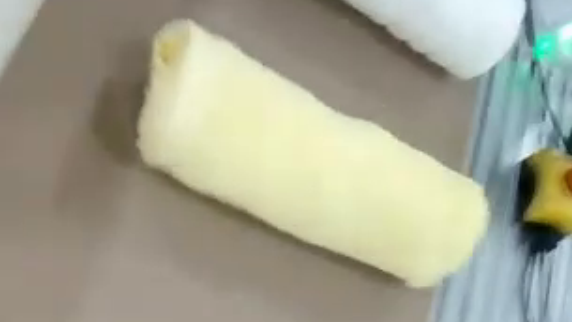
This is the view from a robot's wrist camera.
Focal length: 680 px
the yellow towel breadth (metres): 0.074
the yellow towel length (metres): 0.214
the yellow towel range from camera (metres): 0.359
